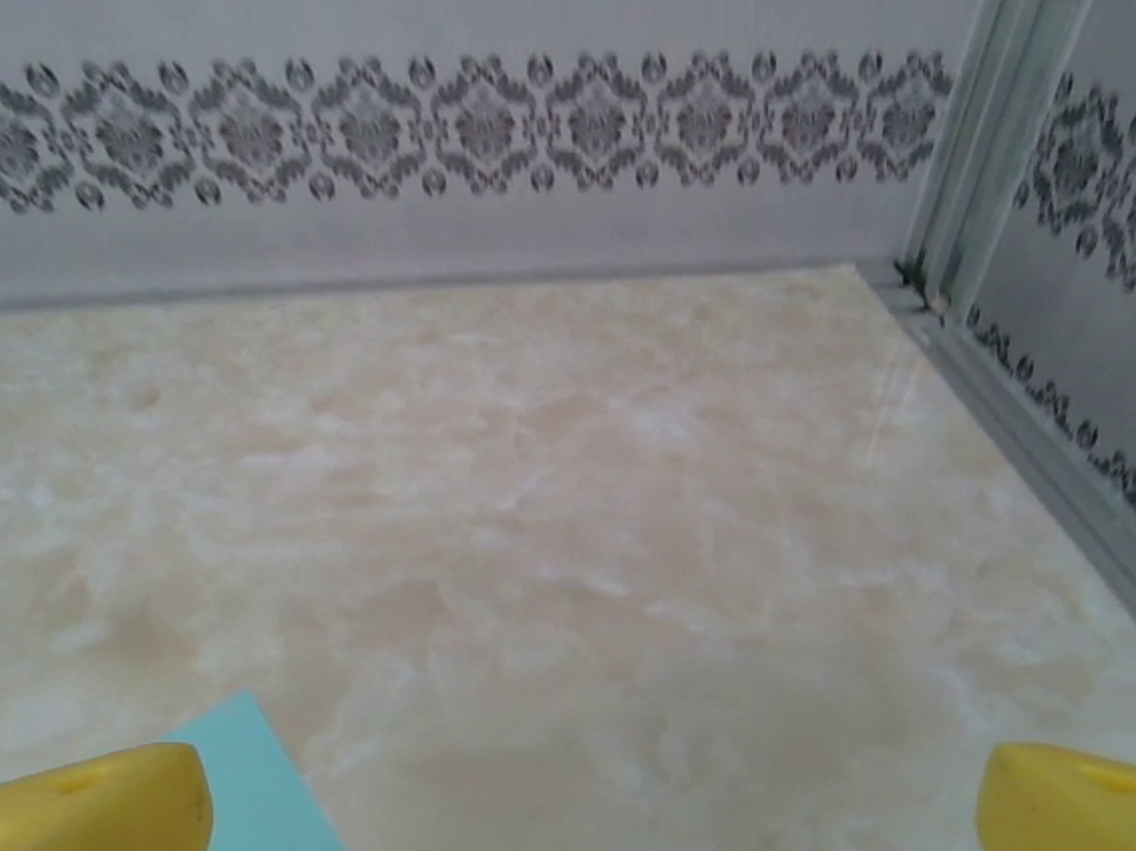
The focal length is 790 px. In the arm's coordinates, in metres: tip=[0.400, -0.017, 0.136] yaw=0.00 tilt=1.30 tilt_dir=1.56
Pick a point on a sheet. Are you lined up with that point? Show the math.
Sheet: pixel (270, 847)
Going straight down, the gripper lands: below the picture
Error right in the picture ≈ -0.078 m
Error up in the picture ≈ 0.045 m
Picture right, in the arm's axes = (cos(yaw), sin(yaw)) = (cos(0.00), sin(0.00)) = (1.000, 0.000)
Picture up, in the arm's axes = (-sin(yaw), cos(yaw)) = (0.000, 1.000)
Move = error right * picture right + error up * picture up = -0.078 * (1.000, 0.000) + 0.045 * (0.000, 1.000) = (-0.078, 0.045) m
Goal = tip + move = (0.400, -0.017) + (-0.078, 0.045) = (0.322, 0.028) m
Distance to move = sqrt((-0.078)^2 + 0.045^2) = 0.090 m
Lined up (within 0.02 m)? 0.090 >= 0.02, so no
